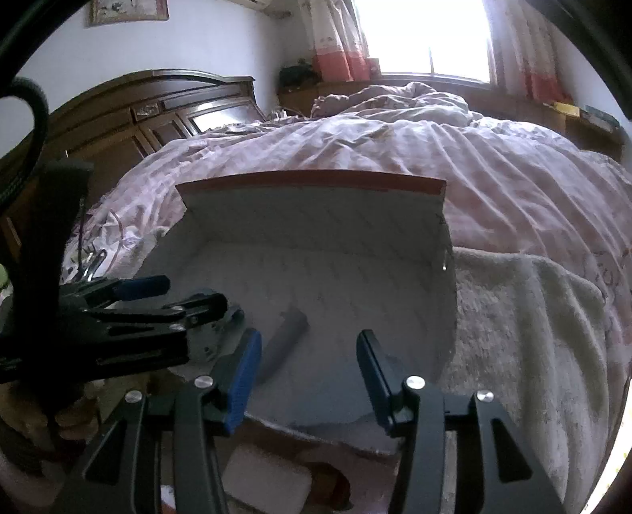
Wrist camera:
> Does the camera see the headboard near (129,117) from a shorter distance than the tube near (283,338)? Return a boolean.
False
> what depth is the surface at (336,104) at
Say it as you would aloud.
Ninety-five centimetres
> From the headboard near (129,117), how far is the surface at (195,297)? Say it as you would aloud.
One hundred twenty-five centimetres
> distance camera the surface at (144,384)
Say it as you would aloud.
Sixteen centimetres
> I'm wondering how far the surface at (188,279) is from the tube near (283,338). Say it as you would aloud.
Sixteen centimetres
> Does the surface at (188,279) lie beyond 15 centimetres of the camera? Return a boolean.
True
